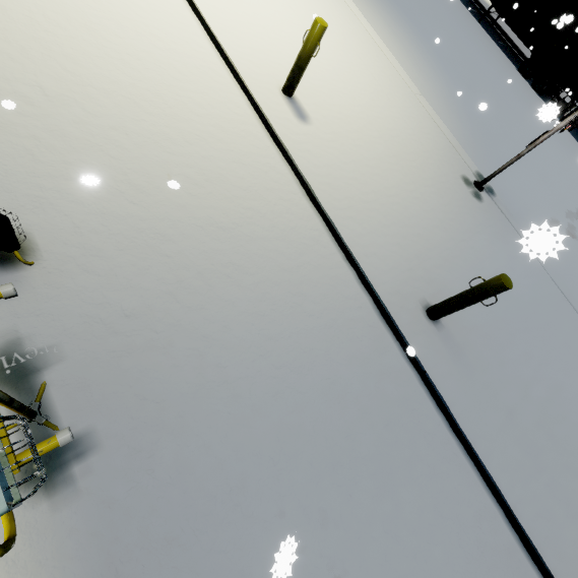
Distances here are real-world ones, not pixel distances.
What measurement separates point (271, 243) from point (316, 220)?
35.1 inches

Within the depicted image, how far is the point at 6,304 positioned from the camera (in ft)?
8.87

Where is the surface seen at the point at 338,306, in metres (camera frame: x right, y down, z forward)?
(0.65, 0.21, 4.16)

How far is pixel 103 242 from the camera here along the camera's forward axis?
126 inches

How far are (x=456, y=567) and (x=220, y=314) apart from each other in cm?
360

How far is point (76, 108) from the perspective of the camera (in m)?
3.68

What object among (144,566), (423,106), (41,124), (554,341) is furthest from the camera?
(423,106)

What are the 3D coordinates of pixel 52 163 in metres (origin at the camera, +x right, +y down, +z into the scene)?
(-2.36, -1.27, 3.30)

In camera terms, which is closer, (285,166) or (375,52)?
(285,166)

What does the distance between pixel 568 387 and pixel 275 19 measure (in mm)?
8704

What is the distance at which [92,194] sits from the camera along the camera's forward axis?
336 centimetres

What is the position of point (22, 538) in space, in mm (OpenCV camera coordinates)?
(-1716, 1611, 2251)

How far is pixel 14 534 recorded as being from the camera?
1.16m

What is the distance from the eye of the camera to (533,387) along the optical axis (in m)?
5.03

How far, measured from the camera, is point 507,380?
4.81 m

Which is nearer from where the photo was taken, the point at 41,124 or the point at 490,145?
the point at 41,124

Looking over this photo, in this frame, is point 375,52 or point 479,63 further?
point 479,63

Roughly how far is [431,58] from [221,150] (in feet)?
33.3

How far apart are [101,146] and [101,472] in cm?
320

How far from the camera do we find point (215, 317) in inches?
134

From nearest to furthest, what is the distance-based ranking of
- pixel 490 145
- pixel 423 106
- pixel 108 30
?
pixel 108 30 < pixel 423 106 < pixel 490 145

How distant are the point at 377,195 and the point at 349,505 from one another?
4294mm

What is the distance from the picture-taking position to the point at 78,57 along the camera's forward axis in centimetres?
397
